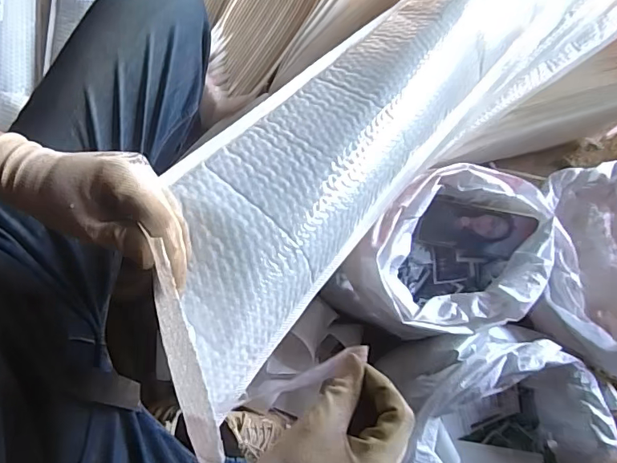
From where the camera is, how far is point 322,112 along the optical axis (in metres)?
0.44

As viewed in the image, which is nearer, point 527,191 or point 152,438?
point 152,438

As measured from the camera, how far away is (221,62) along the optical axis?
0.75 meters

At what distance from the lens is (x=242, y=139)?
1.347ft

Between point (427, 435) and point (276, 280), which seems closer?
point (276, 280)

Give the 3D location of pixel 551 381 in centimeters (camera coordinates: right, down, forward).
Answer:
(34.0, 21.5, 72.9)

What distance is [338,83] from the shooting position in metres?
0.47

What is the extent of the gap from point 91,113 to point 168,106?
87 millimetres

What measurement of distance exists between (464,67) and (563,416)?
50.8cm

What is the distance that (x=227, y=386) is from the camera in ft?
1.13

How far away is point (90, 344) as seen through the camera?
0.44 meters

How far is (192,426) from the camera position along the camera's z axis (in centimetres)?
31.5

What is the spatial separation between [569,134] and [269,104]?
67.7 centimetres

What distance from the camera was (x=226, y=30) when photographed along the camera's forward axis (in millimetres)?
764

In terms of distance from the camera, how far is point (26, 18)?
28.05 inches

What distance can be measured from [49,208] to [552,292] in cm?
73.0

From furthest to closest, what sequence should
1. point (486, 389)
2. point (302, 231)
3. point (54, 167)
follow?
point (486, 389) > point (302, 231) > point (54, 167)

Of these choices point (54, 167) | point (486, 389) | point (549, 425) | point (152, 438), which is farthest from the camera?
point (549, 425)

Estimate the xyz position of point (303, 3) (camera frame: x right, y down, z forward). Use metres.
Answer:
(-0.013, -0.382, 0.797)

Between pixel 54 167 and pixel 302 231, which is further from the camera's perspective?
pixel 302 231

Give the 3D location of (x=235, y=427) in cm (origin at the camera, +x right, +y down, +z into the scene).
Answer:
(-11.0, 28.9, 67.5)

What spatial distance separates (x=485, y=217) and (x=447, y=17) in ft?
1.14

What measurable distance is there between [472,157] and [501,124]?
2.48 inches
